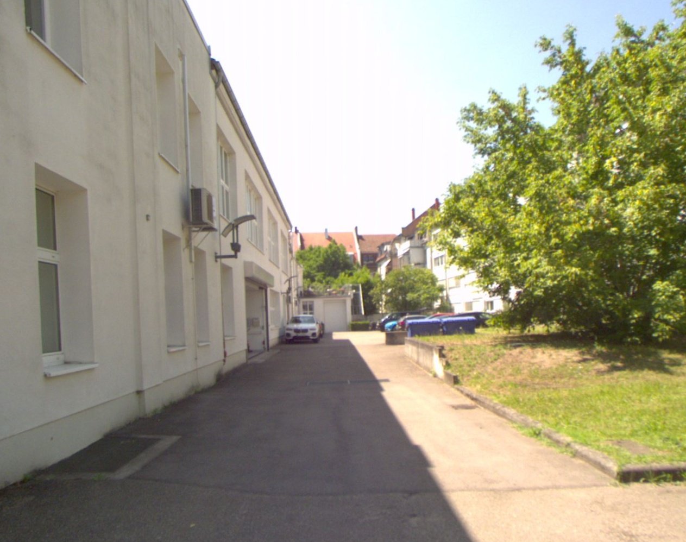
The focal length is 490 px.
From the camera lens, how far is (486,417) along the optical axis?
8122 mm

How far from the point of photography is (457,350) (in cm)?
1259

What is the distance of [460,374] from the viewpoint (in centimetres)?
1119

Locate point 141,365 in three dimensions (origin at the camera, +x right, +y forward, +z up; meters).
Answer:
(-3.18, 7.62, -1.50)

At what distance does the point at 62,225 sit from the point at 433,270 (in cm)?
6205

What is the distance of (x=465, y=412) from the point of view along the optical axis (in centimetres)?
873

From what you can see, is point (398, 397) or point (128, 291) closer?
point (128, 291)

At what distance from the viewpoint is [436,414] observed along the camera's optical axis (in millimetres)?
8713

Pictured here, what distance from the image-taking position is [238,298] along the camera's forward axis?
1688 cm

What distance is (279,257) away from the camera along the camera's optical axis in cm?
3065

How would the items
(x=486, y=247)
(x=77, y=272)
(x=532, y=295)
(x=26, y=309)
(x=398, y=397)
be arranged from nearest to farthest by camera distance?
(x=26, y=309), (x=77, y=272), (x=398, y=397), (x=532, y=295), (x=486, y=247)

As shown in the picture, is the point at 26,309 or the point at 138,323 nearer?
the point at 26,309

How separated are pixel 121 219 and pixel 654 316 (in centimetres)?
1021

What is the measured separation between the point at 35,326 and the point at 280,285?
82.6 feet

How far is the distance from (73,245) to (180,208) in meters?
4.38

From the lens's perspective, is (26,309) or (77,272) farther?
(77,272)

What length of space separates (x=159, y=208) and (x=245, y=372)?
7.93 m

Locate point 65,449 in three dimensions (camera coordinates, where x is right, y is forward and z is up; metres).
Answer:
(-3.23, 5.50, -2.09)

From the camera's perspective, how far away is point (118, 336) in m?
7.08

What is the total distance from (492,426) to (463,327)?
1074 cm

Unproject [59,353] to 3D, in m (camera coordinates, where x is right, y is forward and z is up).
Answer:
(-3.63, 6.17, -1.07)

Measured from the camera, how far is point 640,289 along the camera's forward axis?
39.1 ft

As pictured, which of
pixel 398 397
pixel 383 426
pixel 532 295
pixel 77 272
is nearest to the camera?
pixel 77 272
